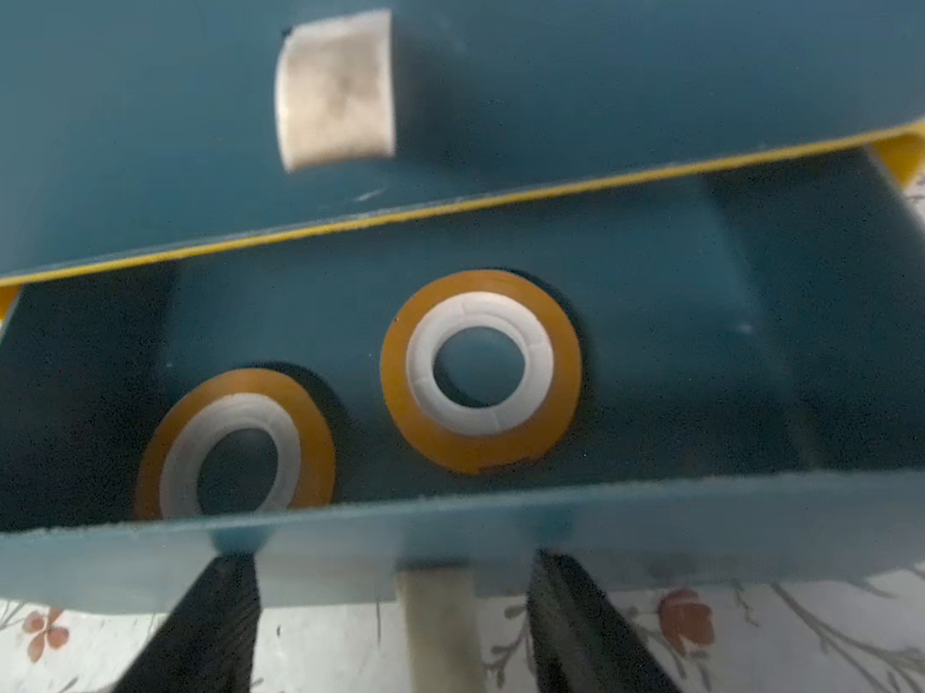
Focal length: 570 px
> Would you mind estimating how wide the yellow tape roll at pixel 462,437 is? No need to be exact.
6 cm
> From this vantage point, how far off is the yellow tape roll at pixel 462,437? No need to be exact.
15 cm
